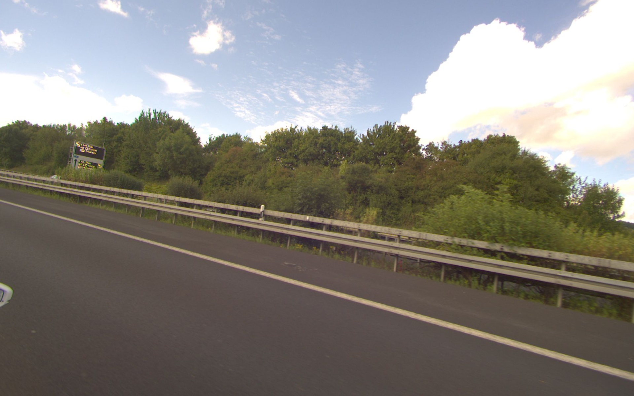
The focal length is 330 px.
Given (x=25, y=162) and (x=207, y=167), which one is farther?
(x=25, y=162)

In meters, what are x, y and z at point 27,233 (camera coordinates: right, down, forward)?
(-7.07, 0.62, 7.94)

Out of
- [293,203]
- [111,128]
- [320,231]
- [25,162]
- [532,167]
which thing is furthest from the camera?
[25,162]

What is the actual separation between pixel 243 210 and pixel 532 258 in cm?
1073

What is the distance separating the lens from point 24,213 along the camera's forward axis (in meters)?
11.3

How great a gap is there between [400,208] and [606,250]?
2397 centimetres

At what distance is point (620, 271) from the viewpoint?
313 inches

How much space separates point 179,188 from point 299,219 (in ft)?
26.6

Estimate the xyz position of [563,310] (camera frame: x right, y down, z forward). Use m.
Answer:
(5.11, 2.08, 6.81)

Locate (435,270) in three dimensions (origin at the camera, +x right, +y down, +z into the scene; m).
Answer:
(3.64, 1.92, 10.18)

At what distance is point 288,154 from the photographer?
46663 millimetres

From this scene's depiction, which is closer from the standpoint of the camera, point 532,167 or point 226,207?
point 226,207

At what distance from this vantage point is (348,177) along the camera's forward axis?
32.8m

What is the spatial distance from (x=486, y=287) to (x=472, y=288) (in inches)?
63.8

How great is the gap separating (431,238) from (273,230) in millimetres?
5477

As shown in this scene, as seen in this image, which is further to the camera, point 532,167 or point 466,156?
point 466,156

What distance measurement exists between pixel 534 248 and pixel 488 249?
109 cm

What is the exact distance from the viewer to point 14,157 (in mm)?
78744

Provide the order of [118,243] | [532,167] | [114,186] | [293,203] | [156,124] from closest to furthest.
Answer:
[118,243] < [293,203] < [114,186] < [532,167] < [156,124]

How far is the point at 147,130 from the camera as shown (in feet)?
187

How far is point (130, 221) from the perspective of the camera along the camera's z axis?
1291cm

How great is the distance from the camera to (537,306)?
6.82 meters

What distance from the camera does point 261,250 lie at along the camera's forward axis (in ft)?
32.1
